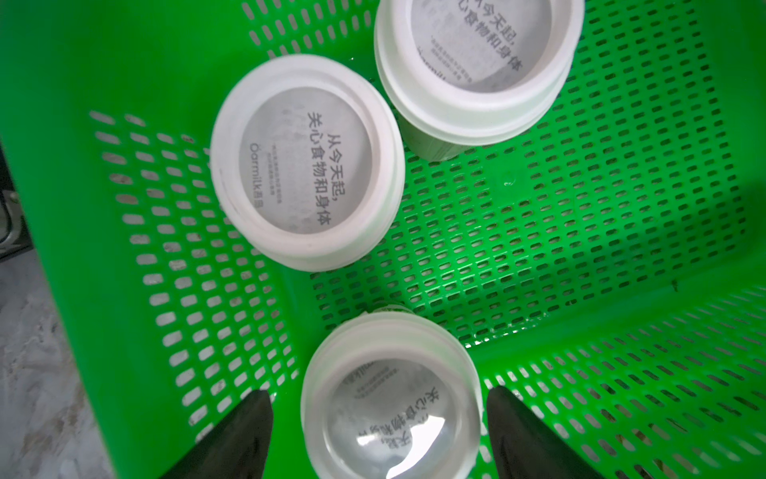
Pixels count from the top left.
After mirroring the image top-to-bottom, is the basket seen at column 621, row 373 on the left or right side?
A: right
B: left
A
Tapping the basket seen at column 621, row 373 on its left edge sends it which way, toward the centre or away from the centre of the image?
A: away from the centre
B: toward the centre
A
